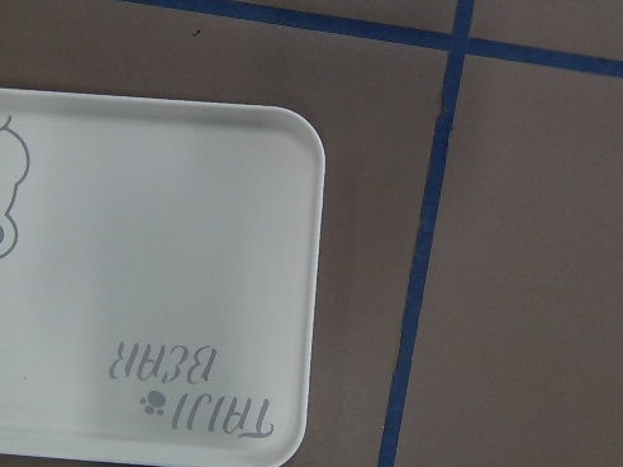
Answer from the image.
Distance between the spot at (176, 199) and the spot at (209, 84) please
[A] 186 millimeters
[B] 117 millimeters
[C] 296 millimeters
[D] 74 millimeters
[D]
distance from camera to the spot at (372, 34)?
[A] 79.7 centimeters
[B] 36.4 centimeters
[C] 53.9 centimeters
[B]
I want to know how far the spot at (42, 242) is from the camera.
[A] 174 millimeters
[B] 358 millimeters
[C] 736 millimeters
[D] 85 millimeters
[B]
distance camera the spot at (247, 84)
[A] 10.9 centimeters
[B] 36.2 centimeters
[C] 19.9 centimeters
[B]
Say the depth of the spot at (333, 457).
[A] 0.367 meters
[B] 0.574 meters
[A]
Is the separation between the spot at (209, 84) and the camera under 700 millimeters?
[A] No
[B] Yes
[B]
